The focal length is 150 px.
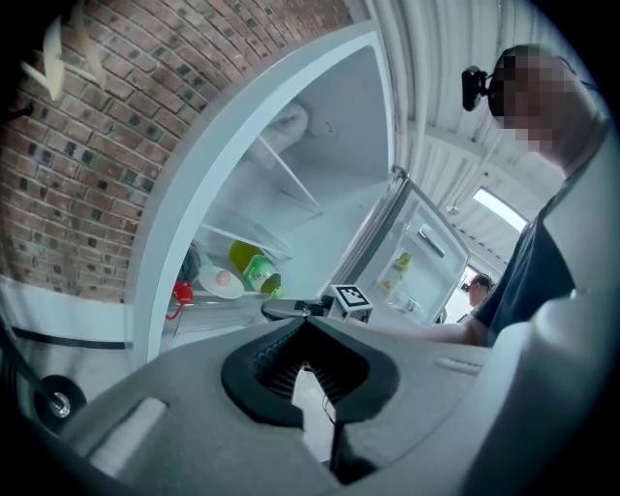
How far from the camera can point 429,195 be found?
7.259 feet

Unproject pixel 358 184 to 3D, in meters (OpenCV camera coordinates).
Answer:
(0.186, -0.232, 0.502)

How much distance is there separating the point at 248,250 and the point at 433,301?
76.2 centimetres

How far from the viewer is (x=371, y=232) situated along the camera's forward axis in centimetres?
45.4

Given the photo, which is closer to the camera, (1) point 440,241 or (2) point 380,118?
(2) point 380,118

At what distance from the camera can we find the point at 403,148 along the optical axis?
4.520 ft

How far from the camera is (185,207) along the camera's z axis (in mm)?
101

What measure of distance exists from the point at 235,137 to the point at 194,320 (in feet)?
1.37

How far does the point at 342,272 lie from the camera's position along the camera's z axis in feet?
1.53

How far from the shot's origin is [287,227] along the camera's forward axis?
59.4 centimetres

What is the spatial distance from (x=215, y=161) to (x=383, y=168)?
490mm

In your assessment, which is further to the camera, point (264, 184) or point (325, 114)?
point (264, 184)

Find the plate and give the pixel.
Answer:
(209, 284)

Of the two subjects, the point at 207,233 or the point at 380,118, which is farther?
the point at 207,233

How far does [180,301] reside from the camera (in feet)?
0.68

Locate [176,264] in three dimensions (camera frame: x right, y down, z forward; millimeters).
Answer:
(-133, 18, 118)

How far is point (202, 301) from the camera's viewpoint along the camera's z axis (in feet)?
1.02

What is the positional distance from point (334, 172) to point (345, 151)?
0.12 meters
